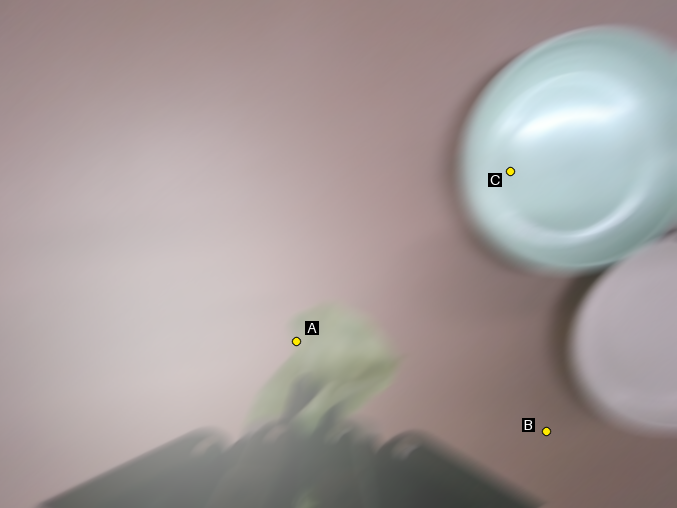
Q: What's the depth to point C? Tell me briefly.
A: 36.5 cm.
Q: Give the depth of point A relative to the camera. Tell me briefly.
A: The depth is 15.0 cm.
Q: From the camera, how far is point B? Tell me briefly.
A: 43.2 cm from the camera.
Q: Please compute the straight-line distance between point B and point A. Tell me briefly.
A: Estimated: 39.7 cm.
